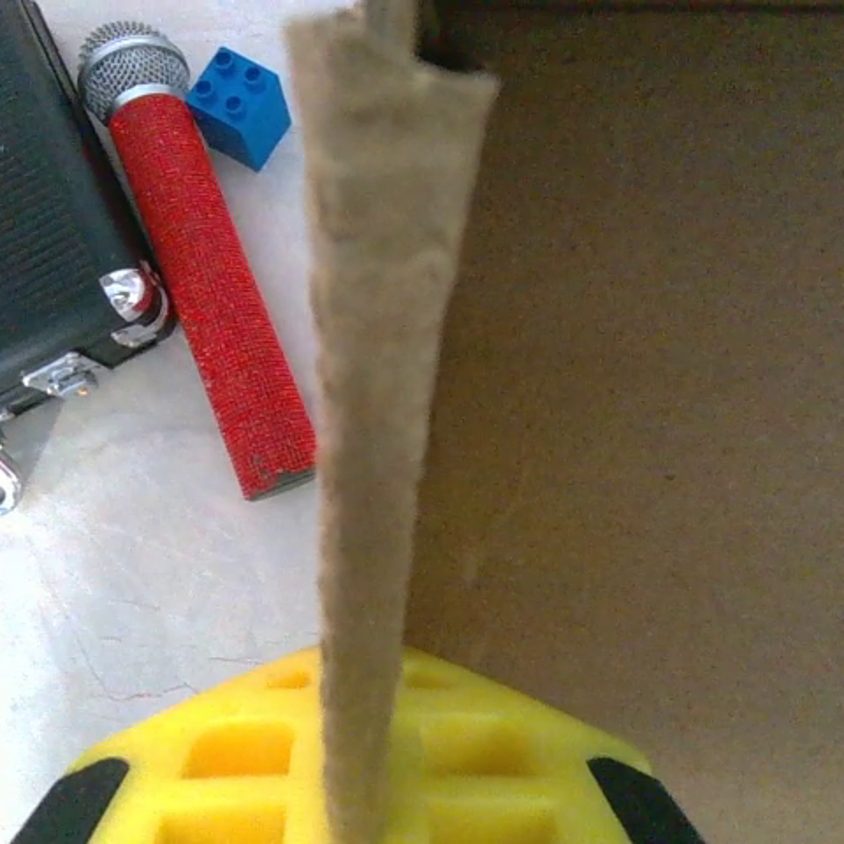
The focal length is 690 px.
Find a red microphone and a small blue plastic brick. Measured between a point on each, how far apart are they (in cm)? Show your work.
Red microphone: at (132, 69), depth ≈ 30.4 cm
Small blue plastic brick: at (238, 101), depth ≈ 30.6 cm
Offset in the image plane ≈ 4.9 cm
Depth offset = 30.6 - 30.4 = 0.2 cm
Distance = √(offset in the image plane² + depth offset²) = √(4.9² + 0.2²) = 4.9 cm
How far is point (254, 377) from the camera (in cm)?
29.3
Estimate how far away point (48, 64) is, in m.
0.298
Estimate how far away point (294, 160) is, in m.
0.342
